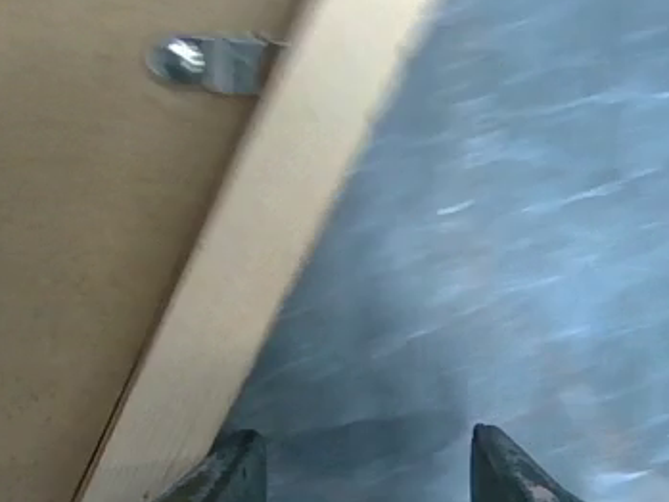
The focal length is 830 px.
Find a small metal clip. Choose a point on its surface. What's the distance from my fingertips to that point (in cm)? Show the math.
Where the fingertips would meet: at (362, 443), depth ≈ 14.9 cm
Small metal clip: at (215, 64), depth ≈ 12.2 cm
Forward = object depth - fingertip depth = 12.2 - 14.9 = -2.7 cm
Right of the fingertips ≈ -2.1 cm
Down from the fingertips ≈ -5.9 cm
Straight-line distance = √(forward² + right² + down²) = √((-2.7)² + (-2.1)² + (-5.9)²) = 6.8 cm
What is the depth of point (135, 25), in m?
0.12
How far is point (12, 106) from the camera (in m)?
0.12
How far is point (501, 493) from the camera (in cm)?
10.9
